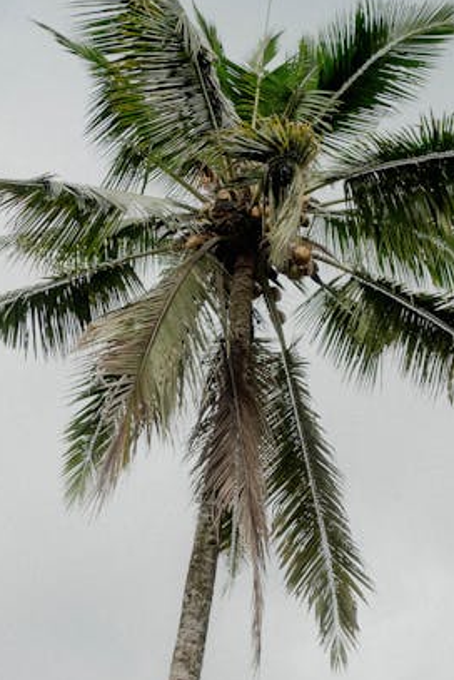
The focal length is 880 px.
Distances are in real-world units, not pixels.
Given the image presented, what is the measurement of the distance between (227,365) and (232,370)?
114 mm

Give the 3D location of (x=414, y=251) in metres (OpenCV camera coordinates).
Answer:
(1.67, -0.79, 7.75)

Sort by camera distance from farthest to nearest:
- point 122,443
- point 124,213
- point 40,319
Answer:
1. point 40,319
2. point 124,213
3. point 122,443

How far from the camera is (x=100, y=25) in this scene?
24.3ft

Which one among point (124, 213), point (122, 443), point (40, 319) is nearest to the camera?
point (122, 443)

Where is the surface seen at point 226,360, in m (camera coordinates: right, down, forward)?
(-0.01, 0.16, 7.30)

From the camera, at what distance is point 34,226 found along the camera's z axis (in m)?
8.05

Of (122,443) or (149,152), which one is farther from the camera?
(149,152)

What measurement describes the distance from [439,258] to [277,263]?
7.65 ft

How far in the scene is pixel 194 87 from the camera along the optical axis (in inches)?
287

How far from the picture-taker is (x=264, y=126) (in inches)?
256

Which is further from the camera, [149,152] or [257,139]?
[149,152]

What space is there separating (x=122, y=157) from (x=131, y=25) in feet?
5.83

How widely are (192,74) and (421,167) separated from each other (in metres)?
2.07

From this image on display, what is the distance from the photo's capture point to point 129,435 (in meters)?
6.04

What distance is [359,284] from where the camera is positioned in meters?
8.55

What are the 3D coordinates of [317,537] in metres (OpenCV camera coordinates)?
(0.81, 1.74, 7.87)

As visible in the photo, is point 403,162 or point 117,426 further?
point 403,162

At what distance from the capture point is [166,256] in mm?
8568

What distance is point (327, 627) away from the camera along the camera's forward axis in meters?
7.54

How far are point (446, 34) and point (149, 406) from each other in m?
4.38

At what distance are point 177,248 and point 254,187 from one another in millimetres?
1033

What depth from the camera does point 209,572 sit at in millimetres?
6699
